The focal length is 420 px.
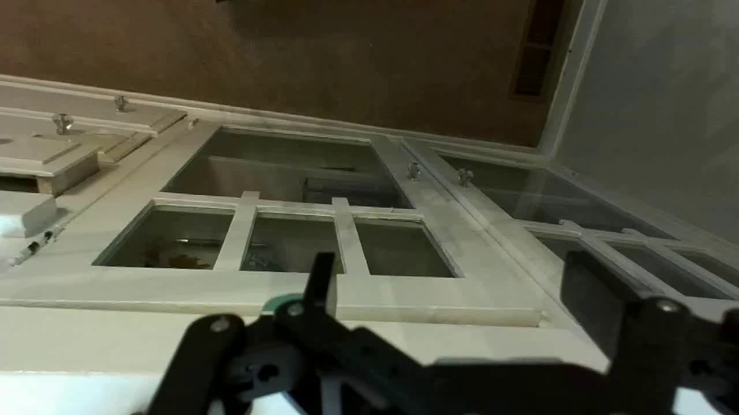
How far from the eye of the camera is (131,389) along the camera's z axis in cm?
25.5

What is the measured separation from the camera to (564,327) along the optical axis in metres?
0.393

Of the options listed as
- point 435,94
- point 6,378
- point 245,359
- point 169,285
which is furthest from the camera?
point 435,94

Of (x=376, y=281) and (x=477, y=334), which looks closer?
(x=477, y=334)

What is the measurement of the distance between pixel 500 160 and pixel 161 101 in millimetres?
942

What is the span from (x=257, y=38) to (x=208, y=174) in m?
0.531

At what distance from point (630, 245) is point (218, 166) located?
2.417 ft

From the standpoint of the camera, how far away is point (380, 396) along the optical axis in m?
0.079

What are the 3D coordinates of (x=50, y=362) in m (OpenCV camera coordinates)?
(-0.189, 0.090, 0.249)

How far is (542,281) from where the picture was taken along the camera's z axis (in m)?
0.479

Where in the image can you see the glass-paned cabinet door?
(490, 288)

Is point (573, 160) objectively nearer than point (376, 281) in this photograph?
No

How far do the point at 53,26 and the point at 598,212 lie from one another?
1340 millimetres

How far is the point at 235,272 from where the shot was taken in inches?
16.07

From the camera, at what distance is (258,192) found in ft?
2.092

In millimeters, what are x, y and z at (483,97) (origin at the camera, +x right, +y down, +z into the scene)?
(334, -341, 1277)

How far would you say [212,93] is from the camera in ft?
3.742

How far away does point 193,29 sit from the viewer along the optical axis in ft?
3.512
